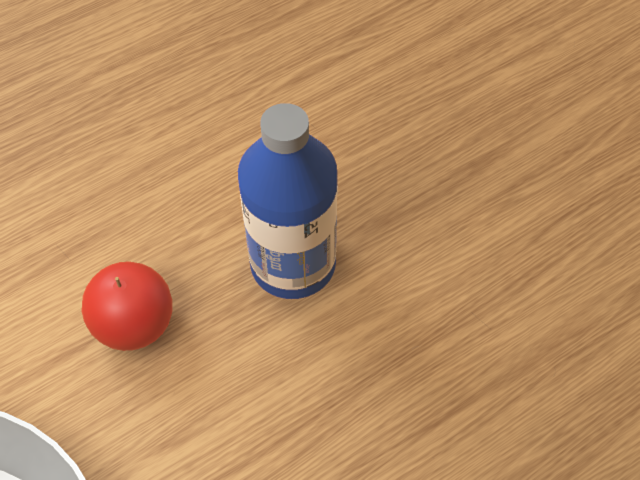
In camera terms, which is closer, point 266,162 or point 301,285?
point 266,162

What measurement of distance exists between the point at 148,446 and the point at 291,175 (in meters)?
0.21

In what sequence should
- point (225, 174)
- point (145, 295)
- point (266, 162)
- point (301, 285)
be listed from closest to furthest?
1. point (266, 162)
2. point (145, 295)
3. point (301, 285)
4. point (225, 174)

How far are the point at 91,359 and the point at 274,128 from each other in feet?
0.76

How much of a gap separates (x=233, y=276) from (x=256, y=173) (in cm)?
13.6

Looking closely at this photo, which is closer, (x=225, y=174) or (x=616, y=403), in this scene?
(x=616, y=403)

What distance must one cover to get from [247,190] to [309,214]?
0.04 meters

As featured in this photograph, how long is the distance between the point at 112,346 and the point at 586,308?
1.143 feet

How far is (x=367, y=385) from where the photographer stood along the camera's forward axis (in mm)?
660

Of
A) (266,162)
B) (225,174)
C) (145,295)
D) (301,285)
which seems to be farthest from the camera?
(225,174)

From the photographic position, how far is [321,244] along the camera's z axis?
2.123 ft

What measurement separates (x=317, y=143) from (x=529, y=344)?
22.1 cm

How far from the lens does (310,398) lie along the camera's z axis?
655mm

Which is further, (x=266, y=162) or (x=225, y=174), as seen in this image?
(x=225, y=174)

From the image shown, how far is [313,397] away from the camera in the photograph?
2.149 ft

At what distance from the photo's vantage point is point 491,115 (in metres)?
0.79

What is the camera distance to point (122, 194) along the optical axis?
2.459ft

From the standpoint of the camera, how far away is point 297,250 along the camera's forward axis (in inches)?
25.13

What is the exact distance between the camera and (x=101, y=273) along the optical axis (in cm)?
64.8

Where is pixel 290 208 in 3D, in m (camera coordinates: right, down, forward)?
(-0.019, -0.020, 0.597)

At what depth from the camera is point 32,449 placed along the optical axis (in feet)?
1.98

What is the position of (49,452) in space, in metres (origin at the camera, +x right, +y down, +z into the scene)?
(-0.174, 0.137, 0.595)

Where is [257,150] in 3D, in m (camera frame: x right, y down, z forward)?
(-0.040, -0.058, 0.594)
